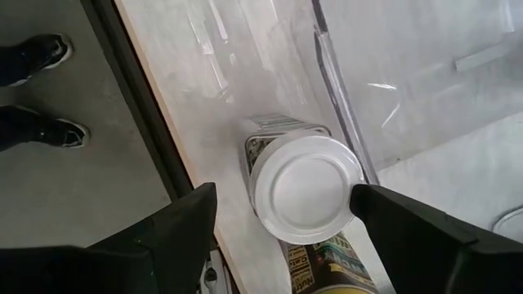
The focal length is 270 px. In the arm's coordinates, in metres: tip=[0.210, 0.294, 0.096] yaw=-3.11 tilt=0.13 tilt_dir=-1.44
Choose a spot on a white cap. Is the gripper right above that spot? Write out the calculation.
White cap: at (307, 171)
Where the gripper would land: (288, 183)
Gap right in the picture ≈ 0.008 m
Gap up in the picture ≈ 0.005 m
Picture right, in the arm's axes = (cos(yaw), sin(yaw)) = (cos(-3.11), sin(-3.11)) = (-1.000, -0.032)
Picture up, in the arm's axes = (-sin(yaw), cos(yaw)) = (0.032, -1.000)
Move = gap right · picture right + gap up · picture up = 0.008 · (-1.000, -0.032) + 0.005 · (0.032, -1.000) = (-0.008, -0.005) m
Goal = tip + move = (0.210, 0.294) + (-0.008, -0.005) = (0.202, 0.289) m
Distance to move = √((-0.008)² + (-0.005)²) = 0.009 m
Lined up (within 0.02 m)? 0.009 < 0.02, so yes
